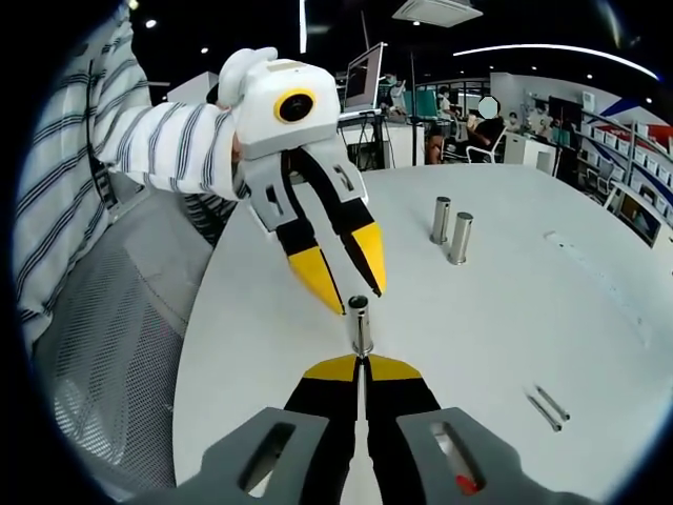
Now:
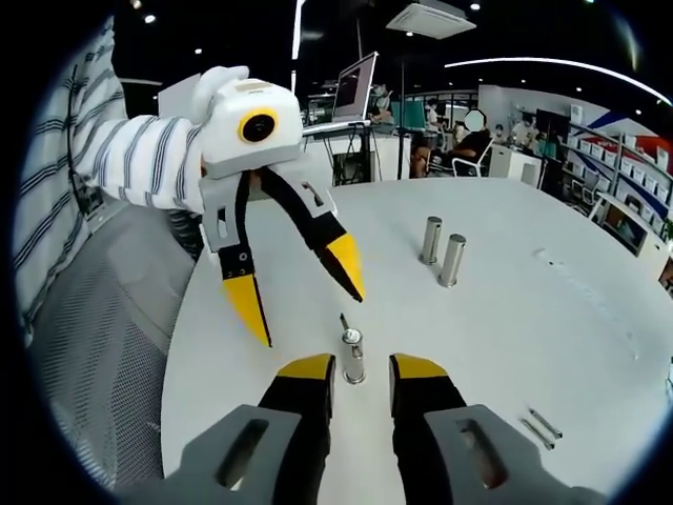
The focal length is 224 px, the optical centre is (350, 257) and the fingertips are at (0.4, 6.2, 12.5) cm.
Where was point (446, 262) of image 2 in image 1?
[455, 240]
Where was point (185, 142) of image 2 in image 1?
[213, 126]
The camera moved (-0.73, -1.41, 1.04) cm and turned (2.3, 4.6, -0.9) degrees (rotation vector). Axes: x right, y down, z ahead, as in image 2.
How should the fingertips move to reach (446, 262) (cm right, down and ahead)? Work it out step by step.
Same point in image 1: (455, 240)
Lens distortion: too large to triangulate
Depth by eye ≈ 24.9 cm
Right of the camera ≈ 11.3 cm
Down from the camera ≈ 0.6 cm
From the fingertips = (right, down, depth) - fingertips = (11.3, 0.6, 24.9) - (0.4, 6.2, 12.5) = (10.9, -5.6, 12.4) cm
Would closing now pinch that exact spot? no
